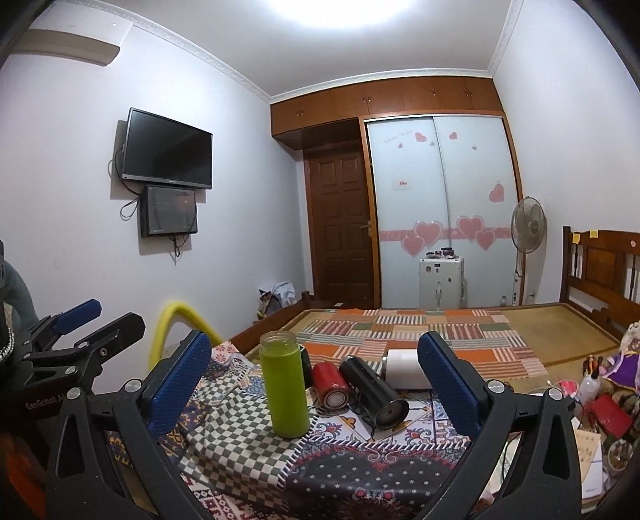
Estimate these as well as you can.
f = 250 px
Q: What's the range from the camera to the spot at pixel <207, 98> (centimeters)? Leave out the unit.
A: 151.9
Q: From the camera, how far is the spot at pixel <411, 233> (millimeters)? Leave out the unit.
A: 2166
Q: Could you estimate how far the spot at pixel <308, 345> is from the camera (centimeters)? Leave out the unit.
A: 113.8
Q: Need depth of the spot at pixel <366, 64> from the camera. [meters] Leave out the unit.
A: 1.777
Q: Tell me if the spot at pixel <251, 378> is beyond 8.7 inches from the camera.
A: yes
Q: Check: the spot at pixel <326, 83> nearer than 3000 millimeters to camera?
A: yes
